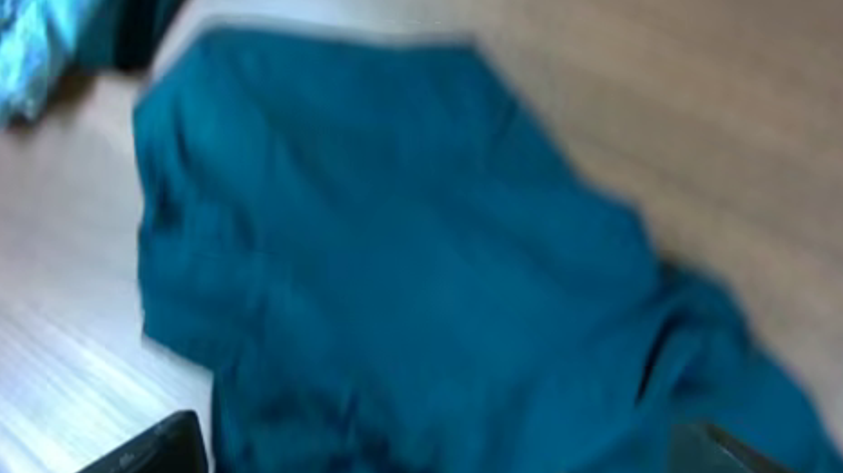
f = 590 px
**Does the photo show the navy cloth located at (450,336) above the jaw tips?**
yes

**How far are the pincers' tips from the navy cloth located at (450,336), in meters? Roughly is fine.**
0.25 m

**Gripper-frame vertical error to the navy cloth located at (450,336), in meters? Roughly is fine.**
down by 0.13 m

